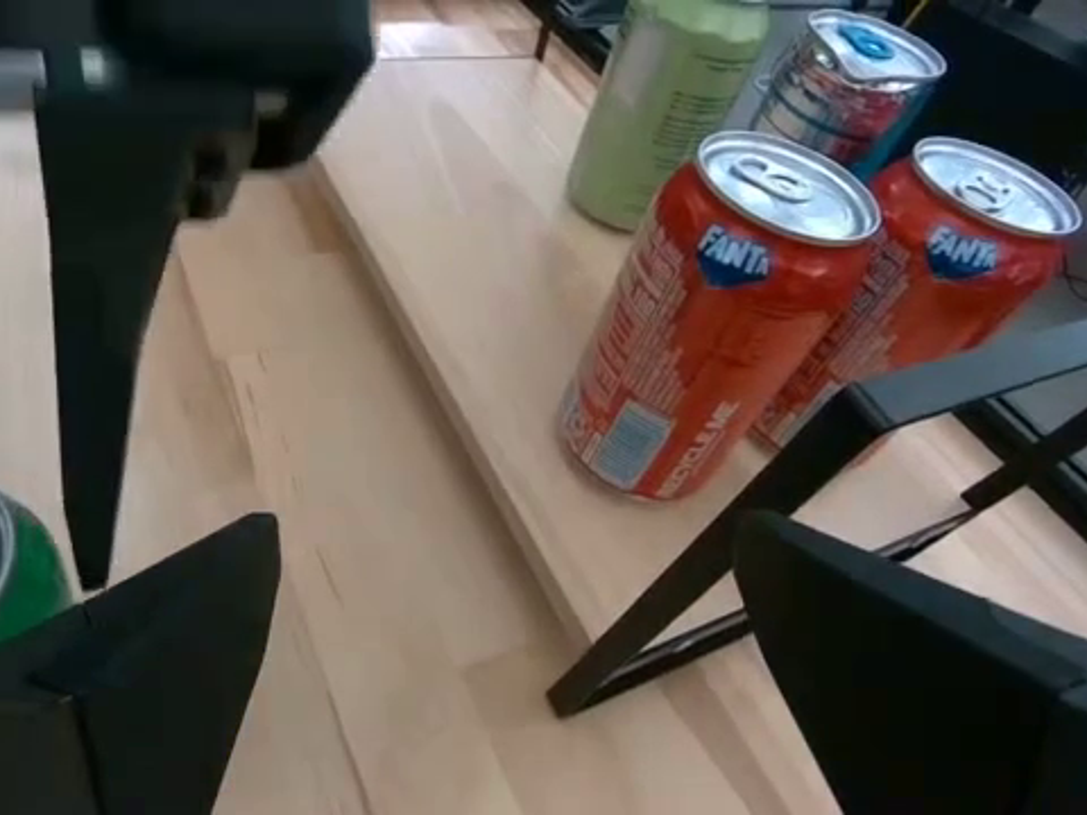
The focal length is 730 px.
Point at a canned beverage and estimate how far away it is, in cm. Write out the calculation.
Position in the image: (857, 71)
Opposite edges: (783, 58), (911, 117)
Size in pixels = sqrt((911 - 783)^2 + (117 - 58)^2) = 141 px
Real size ≈ 5.2 cm
Depth = focal length * real size / size in pixels = 730 * 5.2 / 141 = 26.9 cm
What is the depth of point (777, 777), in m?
0.269
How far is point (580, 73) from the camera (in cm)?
63.1
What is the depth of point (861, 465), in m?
0.319
